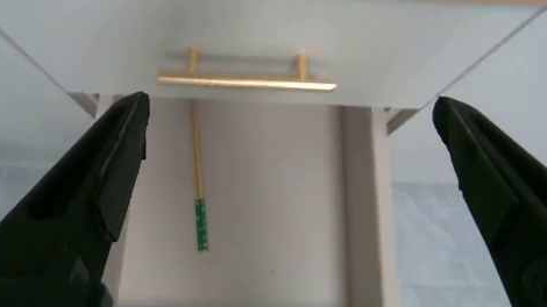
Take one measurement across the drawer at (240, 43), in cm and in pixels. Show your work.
Actual span ≈ 38.4 cm
Endpoints: (3, 31), (479, 57)
Apparent span = sqrt((479 - 3)^2 + (57 - 31)^2) = 477 px
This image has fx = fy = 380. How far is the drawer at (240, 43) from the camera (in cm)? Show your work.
Distance = focal length * actual span / apparent span = 380 * 38.4 / 477 = 30.6 cm
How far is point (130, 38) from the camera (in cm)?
30.1
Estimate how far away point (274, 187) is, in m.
0.59
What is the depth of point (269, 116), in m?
0.62
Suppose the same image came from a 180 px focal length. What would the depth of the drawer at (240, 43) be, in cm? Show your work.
Distance = focal length * actual span / apparent span = 180 * 38.4 / 477 = 14.5 cm
